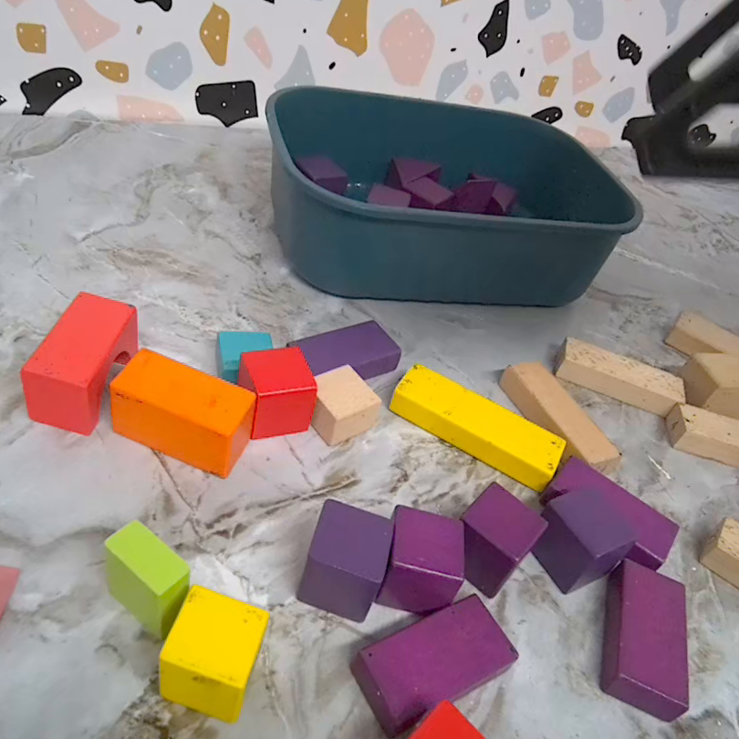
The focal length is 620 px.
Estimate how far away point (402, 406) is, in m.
0.319
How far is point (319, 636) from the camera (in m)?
0.236
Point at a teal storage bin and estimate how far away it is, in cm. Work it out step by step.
Pixel: (363, 250)
Edge pixels: (271, 184), (634, 228)
Apparent size = √((634 − 271)² + (228 − 184)²) = 366 px
Physical size ≈ 22.3 cm
Distance = focal length × physical size / apparent size = 620 × 22.3 / 366 = 37.8 cm
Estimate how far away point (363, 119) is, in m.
0.451
